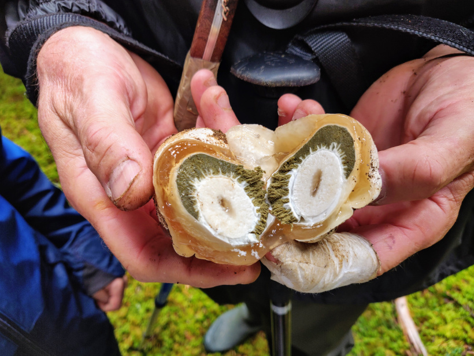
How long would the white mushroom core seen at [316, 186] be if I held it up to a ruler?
0.031 m

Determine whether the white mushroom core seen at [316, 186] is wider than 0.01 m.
yep

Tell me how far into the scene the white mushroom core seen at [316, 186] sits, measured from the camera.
0.180 m

